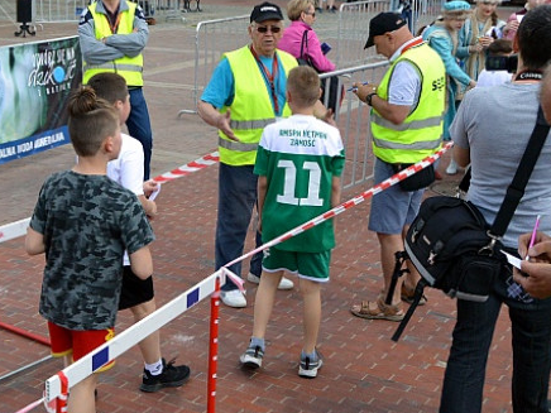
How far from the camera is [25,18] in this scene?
2242cm

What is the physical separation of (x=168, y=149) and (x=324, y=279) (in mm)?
6232

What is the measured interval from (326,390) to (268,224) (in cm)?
103

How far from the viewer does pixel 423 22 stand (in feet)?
61.0

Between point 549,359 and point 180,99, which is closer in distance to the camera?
point 549,359

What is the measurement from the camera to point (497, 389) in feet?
19.2

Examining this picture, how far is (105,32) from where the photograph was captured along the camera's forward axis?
27.1ft

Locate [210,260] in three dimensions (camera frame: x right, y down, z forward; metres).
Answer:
(-0.53, 0.44, 7.70)

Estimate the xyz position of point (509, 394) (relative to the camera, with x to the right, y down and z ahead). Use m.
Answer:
(1.35, 1.10, 5.79)

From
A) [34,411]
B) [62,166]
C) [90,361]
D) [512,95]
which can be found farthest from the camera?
[62,166]

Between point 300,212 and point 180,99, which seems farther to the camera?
point 180,99

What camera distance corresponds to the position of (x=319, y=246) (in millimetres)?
5565

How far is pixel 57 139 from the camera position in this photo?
1121 centimetres

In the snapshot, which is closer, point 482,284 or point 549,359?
point 482,284

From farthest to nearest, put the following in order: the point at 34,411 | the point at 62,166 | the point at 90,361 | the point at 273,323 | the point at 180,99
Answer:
the point at 180,99, the point at 62,166, the point at 273,323, the point at 34,411, the point at 90,361

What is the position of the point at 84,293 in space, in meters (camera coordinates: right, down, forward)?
(-0.86, 0.39, 4.24)

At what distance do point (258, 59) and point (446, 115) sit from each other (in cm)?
533

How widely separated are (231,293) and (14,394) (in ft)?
6.51

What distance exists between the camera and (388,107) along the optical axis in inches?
254

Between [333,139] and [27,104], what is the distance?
19.2 feet

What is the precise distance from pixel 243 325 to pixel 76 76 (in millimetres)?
5799

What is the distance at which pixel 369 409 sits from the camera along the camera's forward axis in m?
5.47

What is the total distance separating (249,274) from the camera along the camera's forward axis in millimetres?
7364
